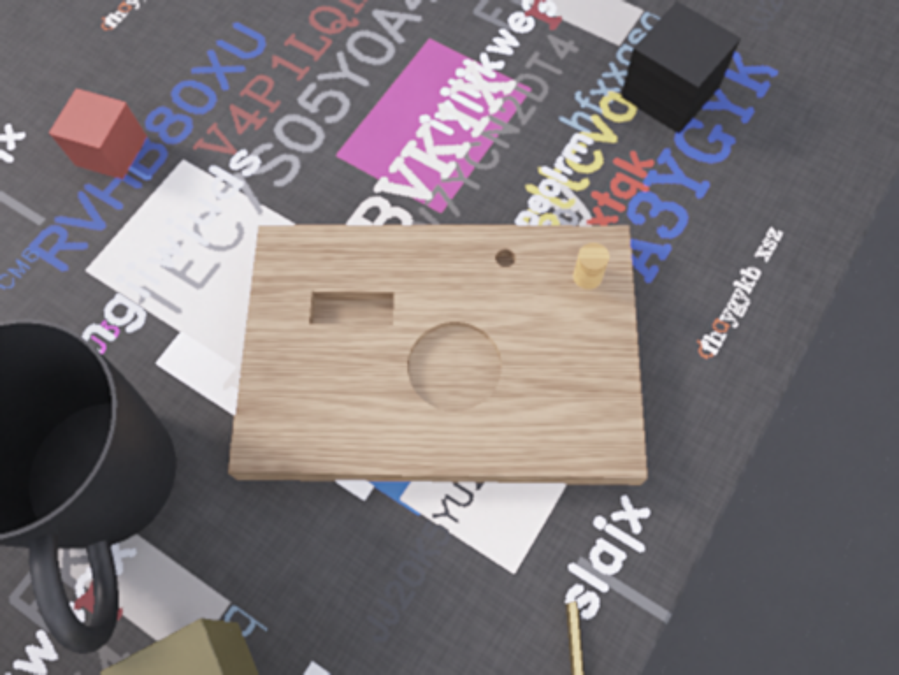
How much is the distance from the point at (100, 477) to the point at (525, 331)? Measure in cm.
19.6 cm
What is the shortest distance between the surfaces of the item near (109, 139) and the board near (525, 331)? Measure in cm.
9.0 cm
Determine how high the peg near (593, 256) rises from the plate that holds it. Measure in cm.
2.2 cm
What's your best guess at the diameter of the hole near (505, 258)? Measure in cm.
1.0 cm
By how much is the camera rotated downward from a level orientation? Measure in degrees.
68°
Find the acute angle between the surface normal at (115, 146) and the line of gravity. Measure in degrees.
90°
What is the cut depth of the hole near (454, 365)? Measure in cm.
0.5 cm
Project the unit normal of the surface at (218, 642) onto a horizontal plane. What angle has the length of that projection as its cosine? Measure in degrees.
1°
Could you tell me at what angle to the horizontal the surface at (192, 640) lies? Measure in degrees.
0°
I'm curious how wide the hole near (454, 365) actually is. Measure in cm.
4.5 cm
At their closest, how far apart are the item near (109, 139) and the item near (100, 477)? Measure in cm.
12.5 cm
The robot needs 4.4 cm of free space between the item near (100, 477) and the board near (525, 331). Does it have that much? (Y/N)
N
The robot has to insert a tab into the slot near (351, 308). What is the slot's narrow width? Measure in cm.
1.8 cm
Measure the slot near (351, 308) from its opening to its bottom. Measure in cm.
0.9 cm
